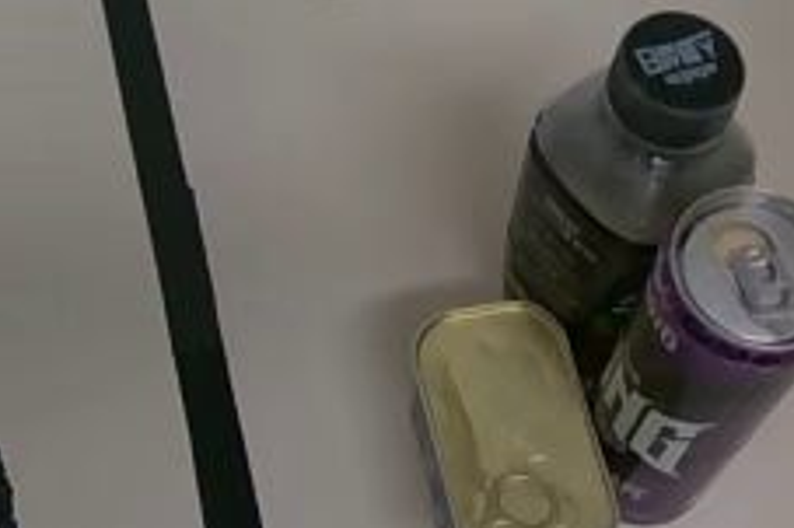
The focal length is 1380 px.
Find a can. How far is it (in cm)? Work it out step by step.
Position in the image: (750, 281)
Edges: (637, 312), (773, 403)
Span in the image = √((773 - 637)² + (403 - 312)²) = 164 px
Physical span ≈ 5.0 cm
Distance from the camera = focal length × physical span / span in the image = 1380 × 5.0 / 164 = 42.1 cm
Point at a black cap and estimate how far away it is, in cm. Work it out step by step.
Position in the image: (673, 78)
Edges: (647, 140), (706, 22)
Span in the image = √((706 - 647)² + (140 - 22)²) = 132 px
Physical span ≈ 4.1 cm
Distance from the camera = focal length × physical span / span in the image = 1380 × 4.1 / 132 = 42.9 cm
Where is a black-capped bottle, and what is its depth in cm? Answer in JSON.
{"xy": [641, 138], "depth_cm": 42.0}
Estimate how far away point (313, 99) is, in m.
0.577
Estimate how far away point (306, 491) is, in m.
0.505
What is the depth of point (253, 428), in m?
0.511
